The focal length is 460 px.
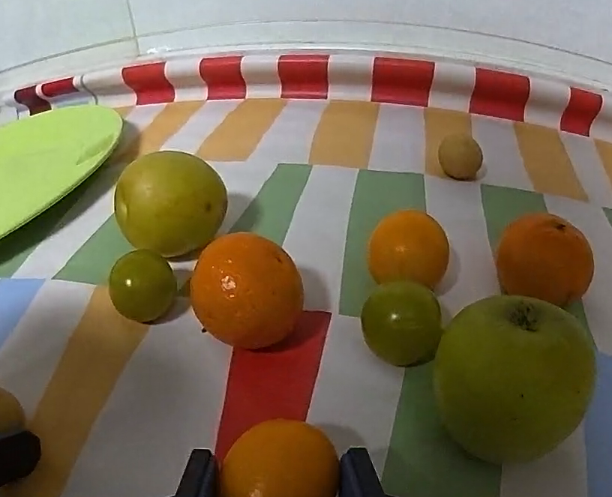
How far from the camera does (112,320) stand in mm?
181

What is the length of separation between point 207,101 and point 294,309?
277mm

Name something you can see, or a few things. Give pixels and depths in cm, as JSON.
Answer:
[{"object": "green apple", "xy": [516, 377], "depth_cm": 10.6}, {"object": "yellow apple", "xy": [171, 205], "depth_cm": 18.6}, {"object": "tiny yellow fruit", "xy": [461, 156], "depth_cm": 24.8}]

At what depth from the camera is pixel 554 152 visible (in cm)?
29.2

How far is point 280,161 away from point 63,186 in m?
0.13

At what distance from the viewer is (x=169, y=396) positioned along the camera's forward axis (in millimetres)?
152

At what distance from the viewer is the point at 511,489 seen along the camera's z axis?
11.9 cm

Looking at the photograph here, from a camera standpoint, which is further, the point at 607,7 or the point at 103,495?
the point at 607,7

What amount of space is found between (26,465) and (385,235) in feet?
0.51

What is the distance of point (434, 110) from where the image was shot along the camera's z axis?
339 mm

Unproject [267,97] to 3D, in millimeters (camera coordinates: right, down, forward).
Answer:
(-30, -126, 368)

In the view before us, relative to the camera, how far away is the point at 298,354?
16.4 centimetres

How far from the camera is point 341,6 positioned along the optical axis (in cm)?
33.1

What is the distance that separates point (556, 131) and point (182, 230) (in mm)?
295

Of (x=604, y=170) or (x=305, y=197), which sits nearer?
(x=305, y=197)

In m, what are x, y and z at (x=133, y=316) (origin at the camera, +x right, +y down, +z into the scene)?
(-0.068, 0.026, 0.173)

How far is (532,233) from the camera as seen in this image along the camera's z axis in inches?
6.65

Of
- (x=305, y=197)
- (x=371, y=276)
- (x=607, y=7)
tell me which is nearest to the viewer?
(x=371, y=276)
